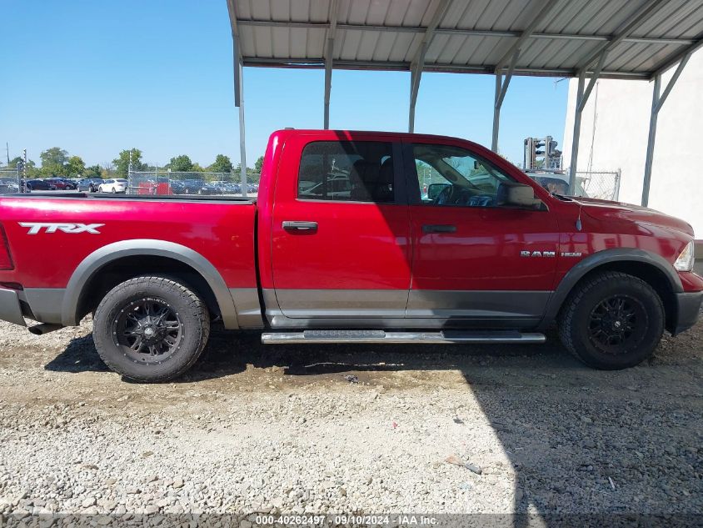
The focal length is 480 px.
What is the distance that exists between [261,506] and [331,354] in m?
2.18

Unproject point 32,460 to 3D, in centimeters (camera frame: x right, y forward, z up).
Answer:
(-190, 288, -116)

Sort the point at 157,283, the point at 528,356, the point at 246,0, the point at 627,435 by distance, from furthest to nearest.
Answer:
the point at 246,0 → the point at 528,356 → the point at 157,283 → the point at 627,435

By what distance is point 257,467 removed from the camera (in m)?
2.83

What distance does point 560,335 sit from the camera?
429 centimetres

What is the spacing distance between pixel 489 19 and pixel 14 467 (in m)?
7.78

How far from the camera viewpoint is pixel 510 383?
4017 mm

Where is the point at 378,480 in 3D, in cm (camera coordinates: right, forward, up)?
(15, 272, -122)

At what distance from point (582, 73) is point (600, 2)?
6.11ft

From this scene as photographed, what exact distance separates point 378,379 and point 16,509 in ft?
8.33

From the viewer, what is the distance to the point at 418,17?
23.7 feet

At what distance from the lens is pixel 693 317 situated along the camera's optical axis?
165 inches

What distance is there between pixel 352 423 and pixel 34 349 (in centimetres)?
335

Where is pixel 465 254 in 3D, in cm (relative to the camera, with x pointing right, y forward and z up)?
(92, 393, 7)

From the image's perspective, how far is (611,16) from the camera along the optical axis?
7332 mm

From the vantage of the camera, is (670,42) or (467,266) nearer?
(467,266)

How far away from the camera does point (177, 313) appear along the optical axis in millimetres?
3821

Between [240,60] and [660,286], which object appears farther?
[240,60]

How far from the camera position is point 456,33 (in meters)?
7.51

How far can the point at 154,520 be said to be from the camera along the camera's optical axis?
239 centimetres

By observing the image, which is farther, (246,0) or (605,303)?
(246,0)

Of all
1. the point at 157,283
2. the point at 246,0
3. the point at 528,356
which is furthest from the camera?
the point at 246,0

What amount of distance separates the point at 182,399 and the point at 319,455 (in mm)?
1318
